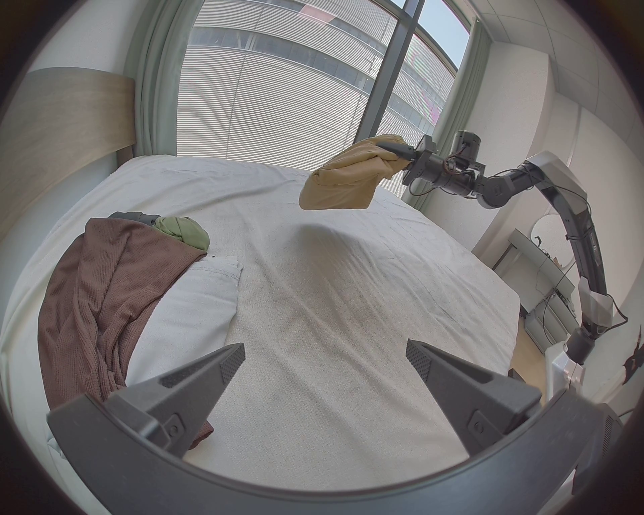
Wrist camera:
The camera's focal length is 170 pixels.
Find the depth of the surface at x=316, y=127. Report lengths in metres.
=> 1.108
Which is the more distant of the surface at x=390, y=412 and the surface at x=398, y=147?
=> surface at x=398, y=147
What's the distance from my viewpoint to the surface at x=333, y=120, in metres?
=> 1.117
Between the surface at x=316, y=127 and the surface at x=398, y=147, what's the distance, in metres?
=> 1.130
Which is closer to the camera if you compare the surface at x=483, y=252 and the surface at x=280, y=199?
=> surface at x=280, y=199
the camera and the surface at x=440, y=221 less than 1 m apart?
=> nope
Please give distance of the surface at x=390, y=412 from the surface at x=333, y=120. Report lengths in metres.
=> 1.569
